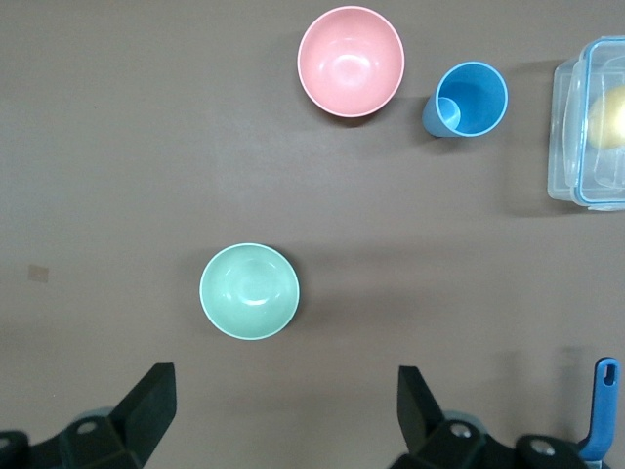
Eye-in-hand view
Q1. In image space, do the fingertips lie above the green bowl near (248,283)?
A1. No.

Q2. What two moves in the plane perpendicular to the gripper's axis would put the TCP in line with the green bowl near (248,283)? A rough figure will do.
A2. Left by 3 in / down by 2 in.

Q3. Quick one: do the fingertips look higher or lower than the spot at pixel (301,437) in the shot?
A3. Higher.

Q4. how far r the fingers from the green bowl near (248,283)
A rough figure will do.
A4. 16 in.

